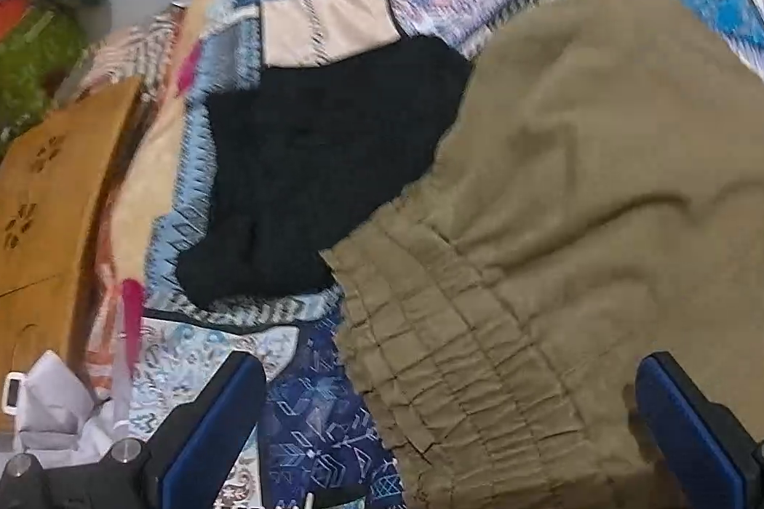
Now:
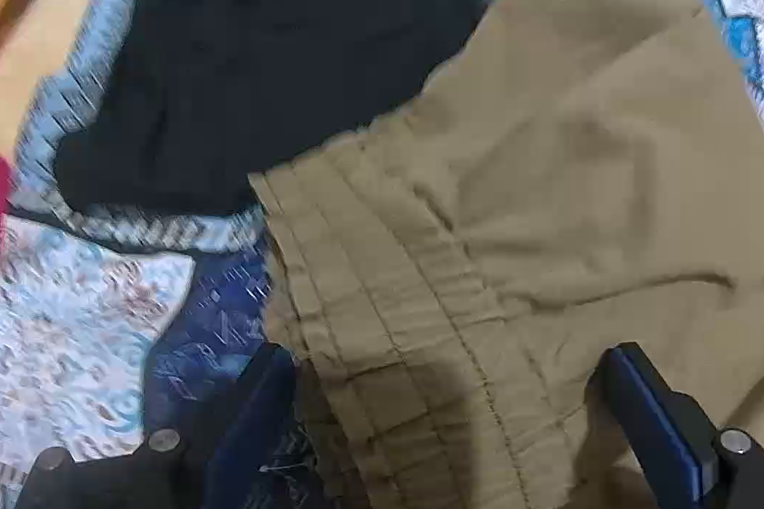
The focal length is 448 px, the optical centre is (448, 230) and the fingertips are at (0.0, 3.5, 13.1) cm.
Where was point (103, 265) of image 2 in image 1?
[227, 343]
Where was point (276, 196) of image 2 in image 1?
[339, 258]
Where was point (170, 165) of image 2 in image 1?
[266, 261]
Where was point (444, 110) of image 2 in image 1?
[456, 166]
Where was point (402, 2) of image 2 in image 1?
[419, 95]
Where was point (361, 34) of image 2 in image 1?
[392, 130]
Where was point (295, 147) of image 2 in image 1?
[353, 225]
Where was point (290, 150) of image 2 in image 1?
[350, 228]
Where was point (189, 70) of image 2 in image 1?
[266, 191]
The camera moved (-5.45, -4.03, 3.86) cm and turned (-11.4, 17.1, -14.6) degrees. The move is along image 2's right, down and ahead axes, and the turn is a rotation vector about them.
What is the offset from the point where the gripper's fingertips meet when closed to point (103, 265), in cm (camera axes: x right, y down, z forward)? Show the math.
Same point in image 1: (227, 343)
Lens distortion: large, but it has little effect on this depth
With the camera's turn undone = (227, 343) rotated by (11.4, -17.1, 14.6) degrees = (17, 177)
Disparity in y = 177 - 265 = -88 px
Pixels from centre = 177 - 230 = -53 px
Depth = (focal length · move down - pixels from centre · move ahead) / disparity = (448 · (-4.03) - (-53) · 3.86) / (-88) = (-1805.44 - (-204.58)) / (-88) = -1600.86 / (-88) = 18.2 cm
Right of the camera ≈ -18.0 cm
Down from the camera ≈ 1.8 cm
Offset = (right, down, depth) - fingertips = (-18.0, 1.8, 18.2) - (0.0, 3.5, 13.1) = (-18.0, -1.7, 5.1) cm
Between the fingers? no
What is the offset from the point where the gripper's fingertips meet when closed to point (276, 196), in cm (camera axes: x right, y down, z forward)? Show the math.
Same point in image 1: (339, 258)
Lens distortion: small
With the camera's turn undone = (339, 258) rotated by (11.4, -17.1, 14.6) degrees = (187, 115)
Disparity in x = 187 - 276 = -89 px
Pixels from centre = 187 - 448 = -261 px
Depth = (focal length · move right - pixels from centre · move ahead) / disparity = (448 · (-5.45) - (-261) · 3.86) / (-89) = (-2441.6 - (-1007.46)) / (-89) = -1434.14 / (-89) = 16.1 cm
Right of the camera ≈ -6.6 cm
Down from the camera ≈ -1.3 cm
Offset = (right, down, depth) - fingertips = (-6.6, -1.3, 16.1) - (0.0, 3.5, 13.1) = (-6.6, -4.8, 3.0) cm
Between the fingers? no
